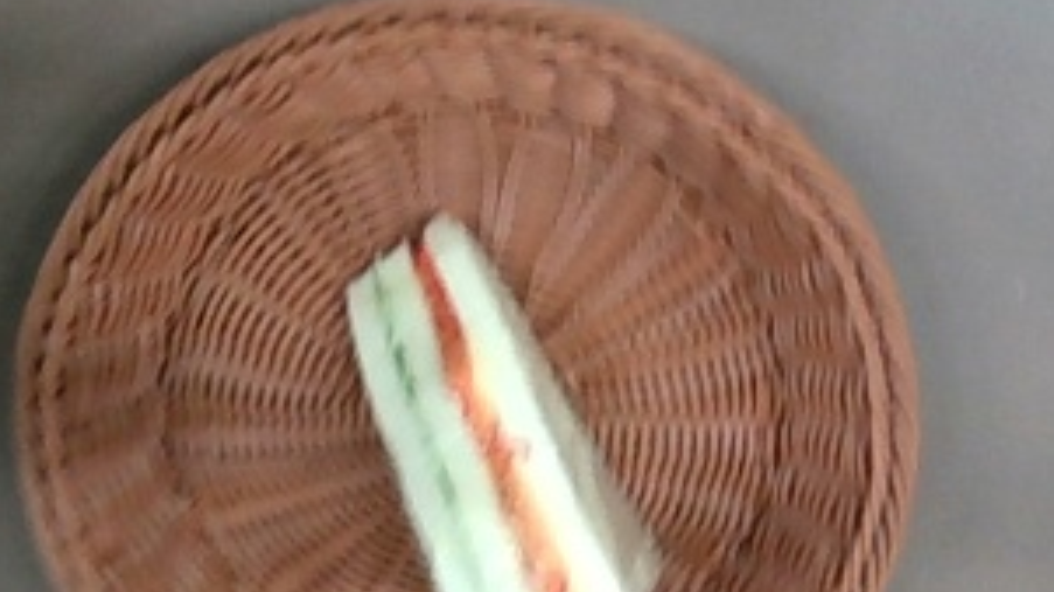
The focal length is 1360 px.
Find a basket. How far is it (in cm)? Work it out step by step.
Location: (779, 296)
Endpoints: (19, 383), (916, 447)
Apparent size = √((916 − 19)² + (447 − 383)²) = 899 px
Actual size ≈ 29.2 cm
Depth = focal length × actual size ÷ apparent size = 1360 × 29.2 ÷ 899 = 44.2 cm
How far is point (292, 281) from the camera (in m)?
0.46
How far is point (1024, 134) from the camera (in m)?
0.46
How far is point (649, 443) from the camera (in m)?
0.48
